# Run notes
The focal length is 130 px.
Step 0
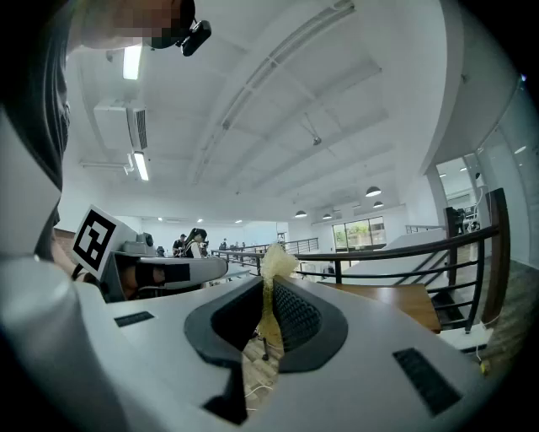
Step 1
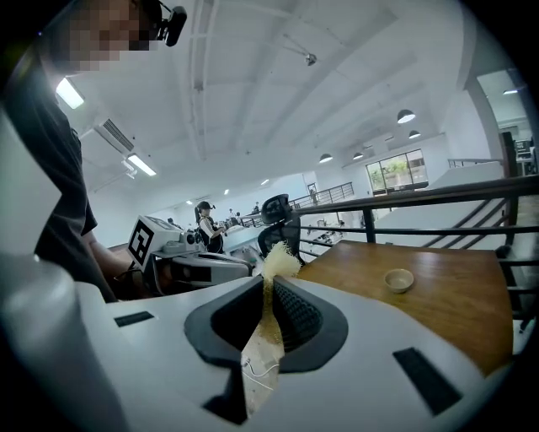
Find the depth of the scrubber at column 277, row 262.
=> 0.4ft.
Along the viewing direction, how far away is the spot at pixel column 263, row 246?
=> 2.8ft.
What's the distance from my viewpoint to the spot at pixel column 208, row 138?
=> 10.5ft.
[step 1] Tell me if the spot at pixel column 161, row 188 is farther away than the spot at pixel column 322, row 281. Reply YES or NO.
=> YES.
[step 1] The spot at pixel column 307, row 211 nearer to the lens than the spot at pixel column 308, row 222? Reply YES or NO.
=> YES.
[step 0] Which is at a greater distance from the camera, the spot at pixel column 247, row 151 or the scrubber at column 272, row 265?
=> The spot at pixel column 247, row 151.
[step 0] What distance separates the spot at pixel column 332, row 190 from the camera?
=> 20.0ft.
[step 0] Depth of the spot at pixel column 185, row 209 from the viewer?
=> 13.5ft.
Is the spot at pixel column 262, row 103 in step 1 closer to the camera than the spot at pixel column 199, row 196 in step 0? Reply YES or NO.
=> YES.
